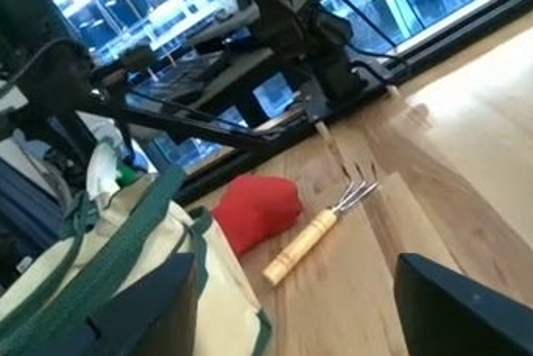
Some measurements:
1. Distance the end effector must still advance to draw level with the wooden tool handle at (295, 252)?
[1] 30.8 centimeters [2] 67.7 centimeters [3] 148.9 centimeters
1
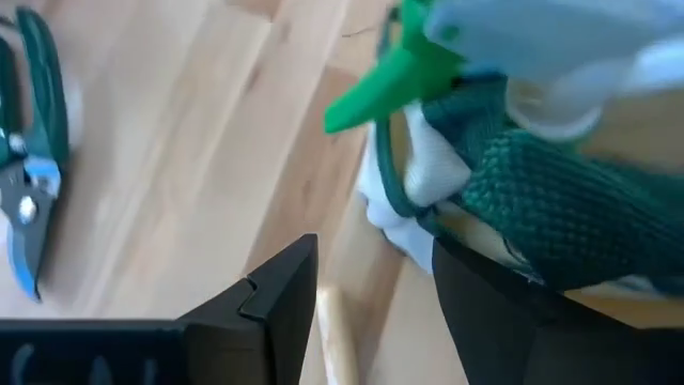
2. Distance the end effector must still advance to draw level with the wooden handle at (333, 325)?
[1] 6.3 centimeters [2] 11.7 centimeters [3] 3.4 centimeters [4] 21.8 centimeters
1
